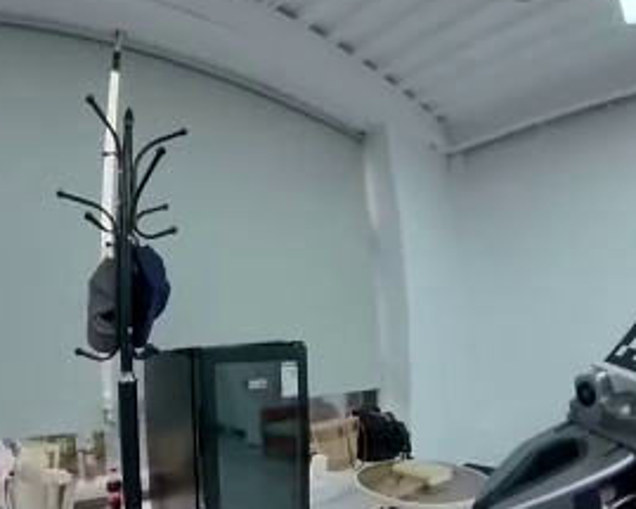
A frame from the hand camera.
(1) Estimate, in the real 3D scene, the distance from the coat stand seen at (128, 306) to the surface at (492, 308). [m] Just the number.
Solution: 2.941
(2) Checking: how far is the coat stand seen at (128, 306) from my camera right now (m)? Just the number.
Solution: 0.793
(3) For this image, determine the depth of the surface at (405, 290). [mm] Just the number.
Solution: 2403
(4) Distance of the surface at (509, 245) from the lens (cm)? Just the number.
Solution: 303.2
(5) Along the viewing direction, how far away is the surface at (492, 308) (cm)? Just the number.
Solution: 298.7
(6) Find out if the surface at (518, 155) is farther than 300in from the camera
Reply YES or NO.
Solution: NO.
